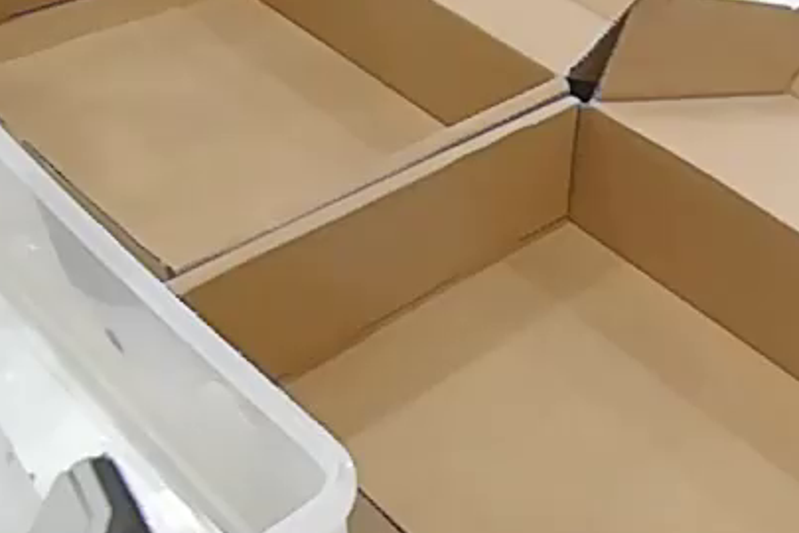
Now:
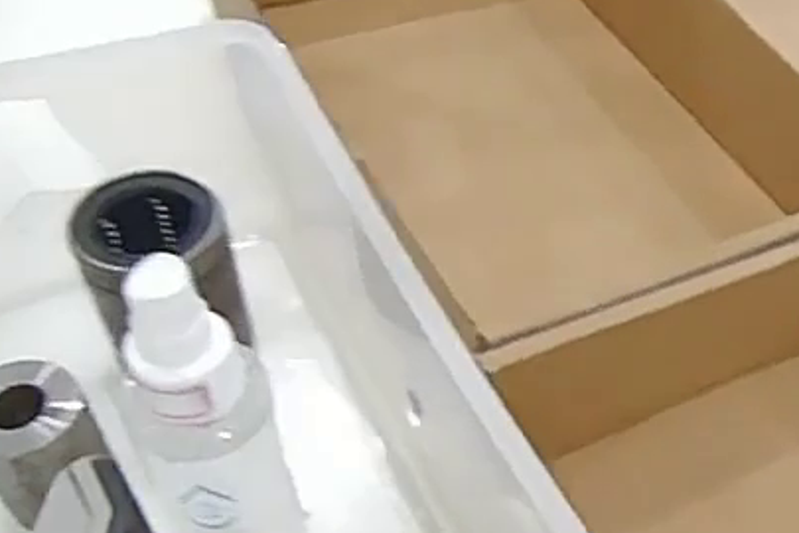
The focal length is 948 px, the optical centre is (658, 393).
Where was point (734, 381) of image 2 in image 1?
[446, 291]
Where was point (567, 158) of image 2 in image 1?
[255, 132]
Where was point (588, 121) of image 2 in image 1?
[272, 97]
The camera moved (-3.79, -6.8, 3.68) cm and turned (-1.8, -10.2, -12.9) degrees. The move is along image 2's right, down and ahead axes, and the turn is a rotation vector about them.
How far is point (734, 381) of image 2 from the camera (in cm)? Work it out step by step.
Match in image 1: (446, 291)
Lens distortion: small
Corrected for the turn = (446, 291) rotated by (1.8, 10.2, 12.9) degrees = (647, 238)
Disparity in y = 238 - 381 = -143 px
Pixels from centre = 238 - 393 = -155 px
Depth = (focal length · move down - pixels from centre · move ahead) / disparity = (948 · (-6.8) - (-155) · 3.68) / (-143) = (-6446.4 - (-570.4)) / (-143) = -5876 / (-143) = 41.1 cm
